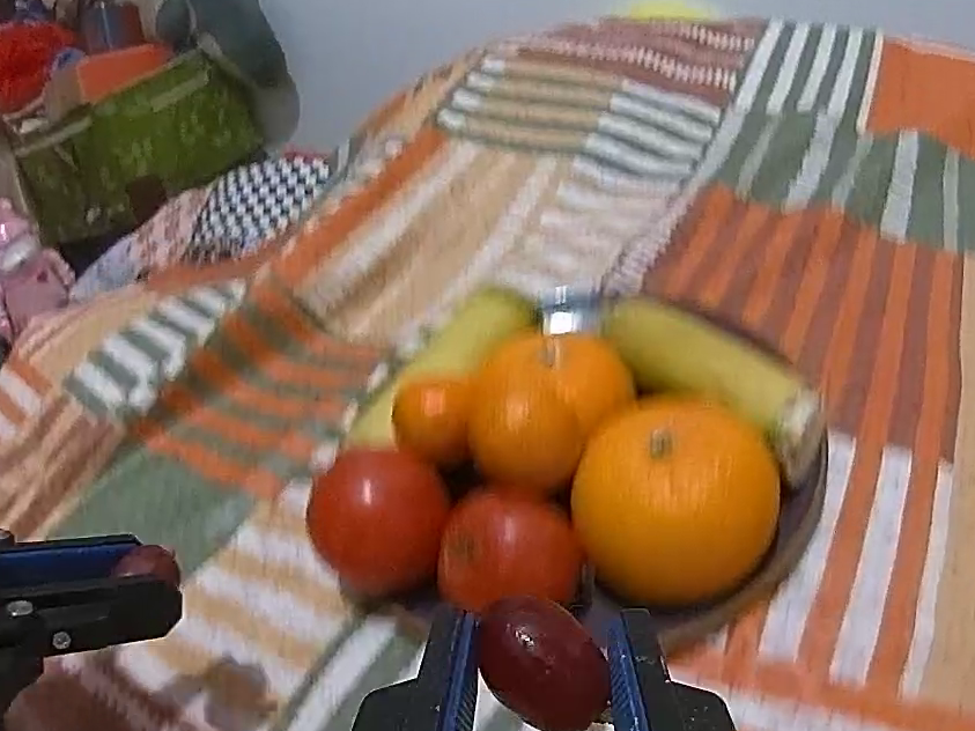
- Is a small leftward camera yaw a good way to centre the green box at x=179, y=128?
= yes
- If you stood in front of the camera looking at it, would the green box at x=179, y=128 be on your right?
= yes
